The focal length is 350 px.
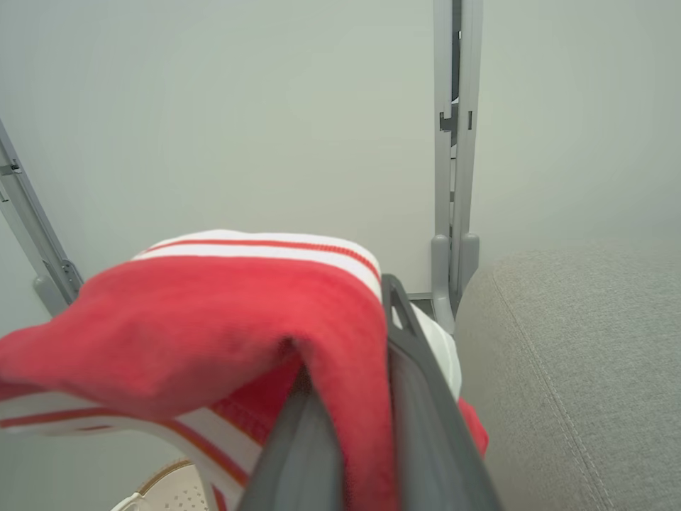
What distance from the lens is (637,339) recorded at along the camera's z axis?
0.286 metres

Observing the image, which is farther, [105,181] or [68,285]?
[68,285]

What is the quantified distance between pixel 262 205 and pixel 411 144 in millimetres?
358

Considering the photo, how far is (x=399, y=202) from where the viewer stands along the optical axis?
77.0 centimetres

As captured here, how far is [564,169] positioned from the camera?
0.692m

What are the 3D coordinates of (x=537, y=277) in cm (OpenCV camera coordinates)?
(23.7, 2.7, 40.7)

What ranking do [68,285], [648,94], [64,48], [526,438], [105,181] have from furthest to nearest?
[68,285], [105,181], [64,48], [648,94], [526,438]

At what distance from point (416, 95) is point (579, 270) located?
0.452 m

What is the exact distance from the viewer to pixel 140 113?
0.738 metres

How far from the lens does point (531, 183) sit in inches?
28.10

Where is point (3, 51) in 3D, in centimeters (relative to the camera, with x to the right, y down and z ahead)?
(-69.7, -42.3, 70.2)

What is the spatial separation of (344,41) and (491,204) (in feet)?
1.458

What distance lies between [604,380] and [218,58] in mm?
779

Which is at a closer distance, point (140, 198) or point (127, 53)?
point (127, 53)

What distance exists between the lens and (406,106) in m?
0.682

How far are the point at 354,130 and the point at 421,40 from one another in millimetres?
204

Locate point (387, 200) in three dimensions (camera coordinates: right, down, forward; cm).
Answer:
(10.5, -12.2, 77.1)

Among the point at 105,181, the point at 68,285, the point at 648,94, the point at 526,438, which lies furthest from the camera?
the point at 68,285

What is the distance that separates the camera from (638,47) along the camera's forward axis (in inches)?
22.88

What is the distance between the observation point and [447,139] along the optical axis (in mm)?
701

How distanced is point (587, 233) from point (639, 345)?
1.839ft

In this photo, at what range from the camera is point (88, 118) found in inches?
29.61
